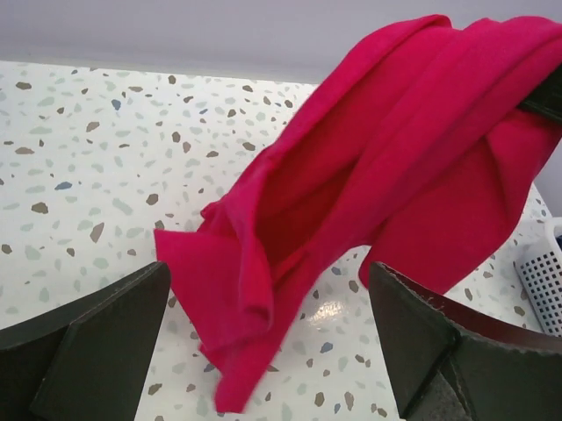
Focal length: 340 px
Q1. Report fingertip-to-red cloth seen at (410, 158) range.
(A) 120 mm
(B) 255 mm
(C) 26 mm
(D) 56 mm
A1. A

